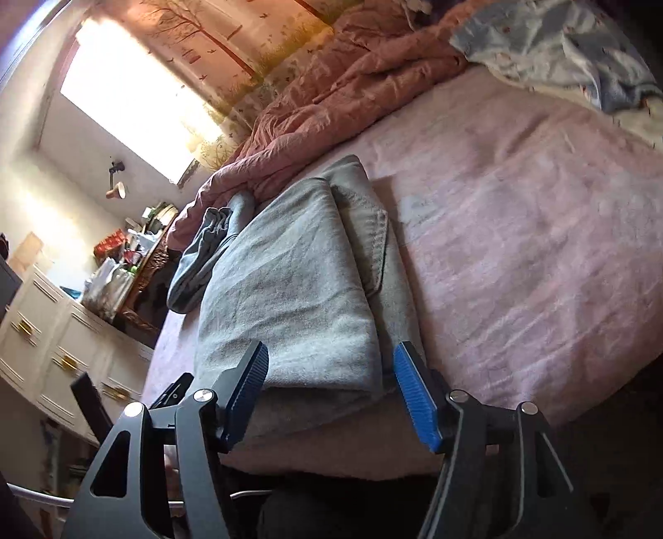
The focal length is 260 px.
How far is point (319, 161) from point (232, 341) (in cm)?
43.7

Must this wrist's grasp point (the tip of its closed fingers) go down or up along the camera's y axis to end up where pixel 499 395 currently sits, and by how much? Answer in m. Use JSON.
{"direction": "down", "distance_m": 0.022}

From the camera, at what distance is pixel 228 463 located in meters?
0.221

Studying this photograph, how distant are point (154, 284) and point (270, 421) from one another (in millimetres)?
1821

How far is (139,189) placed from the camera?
1.405 metres

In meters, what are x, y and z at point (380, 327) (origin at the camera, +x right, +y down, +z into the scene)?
(0.028, 0.028, 0.145)

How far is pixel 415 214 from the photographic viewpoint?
19.9 centimetres

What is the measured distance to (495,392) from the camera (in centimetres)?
10.1

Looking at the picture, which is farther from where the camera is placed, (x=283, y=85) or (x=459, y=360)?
(x=283, y=85)

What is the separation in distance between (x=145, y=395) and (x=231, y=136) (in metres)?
1.335

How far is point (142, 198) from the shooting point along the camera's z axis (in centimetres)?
145.9

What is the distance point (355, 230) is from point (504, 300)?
5.03 inches

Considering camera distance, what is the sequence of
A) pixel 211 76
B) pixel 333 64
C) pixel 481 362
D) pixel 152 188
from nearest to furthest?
pixel 481 362 → pixel 333 64 → pixel 211 76 → pixel 152 188

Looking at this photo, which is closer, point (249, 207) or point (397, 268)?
point (397, 268)

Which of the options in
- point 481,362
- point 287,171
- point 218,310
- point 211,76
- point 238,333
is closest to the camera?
point 481,362

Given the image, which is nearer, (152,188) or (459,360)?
(459,360)

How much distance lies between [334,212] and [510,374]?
0.594 ft

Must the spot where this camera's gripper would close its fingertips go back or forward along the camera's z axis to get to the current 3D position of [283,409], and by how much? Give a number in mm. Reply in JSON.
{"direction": "forward", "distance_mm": 20}

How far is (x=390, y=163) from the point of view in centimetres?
29.9

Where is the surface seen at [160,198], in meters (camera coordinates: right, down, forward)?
(-1.250, -0.593, 1.492)

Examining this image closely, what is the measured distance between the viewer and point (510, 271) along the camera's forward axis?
0.118 metres

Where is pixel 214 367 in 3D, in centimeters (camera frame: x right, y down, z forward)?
(-10.1, 7.5, 19.2)

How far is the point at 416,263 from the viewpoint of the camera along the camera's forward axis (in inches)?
6.71

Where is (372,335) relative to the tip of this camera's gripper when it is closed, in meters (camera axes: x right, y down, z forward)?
(0.021, -0.007, 0.004)

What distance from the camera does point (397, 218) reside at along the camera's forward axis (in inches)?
8.41

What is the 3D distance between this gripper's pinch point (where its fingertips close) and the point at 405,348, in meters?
0.041

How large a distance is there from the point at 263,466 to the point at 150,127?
1853 mm
